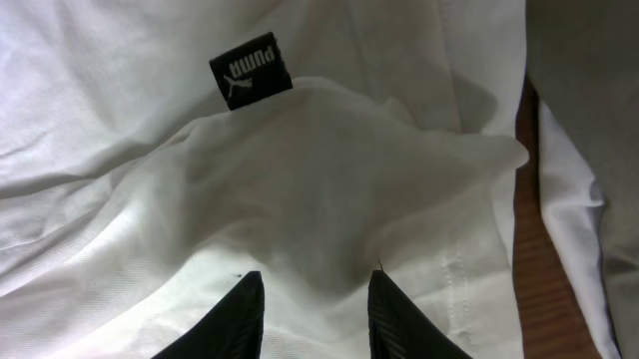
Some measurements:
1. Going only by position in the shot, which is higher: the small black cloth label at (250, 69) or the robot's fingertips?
The small black cloth label at (250, 69)
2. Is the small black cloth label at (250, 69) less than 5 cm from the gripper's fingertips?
No
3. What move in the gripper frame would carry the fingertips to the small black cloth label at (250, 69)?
Left 1.9 cm / up 6.1 cm / forward 2.6 cm
